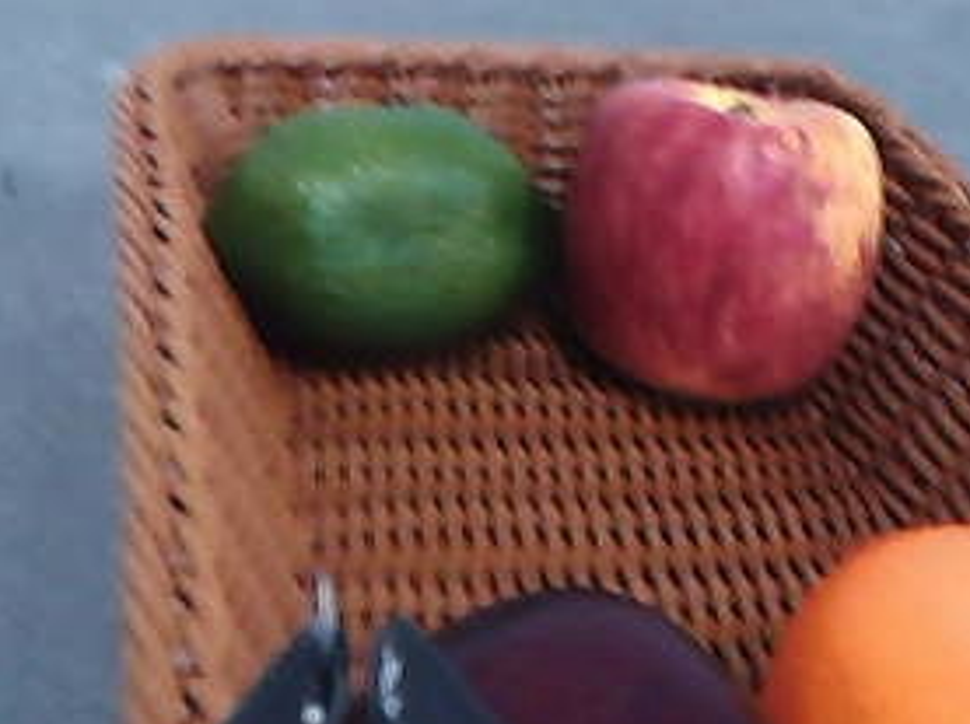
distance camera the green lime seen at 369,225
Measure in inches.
13.6 inches
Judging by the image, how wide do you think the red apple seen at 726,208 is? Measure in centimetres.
6.9 centimetres
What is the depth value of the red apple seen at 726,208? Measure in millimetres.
336 millimetres
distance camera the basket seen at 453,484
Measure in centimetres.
34.0 centimetres
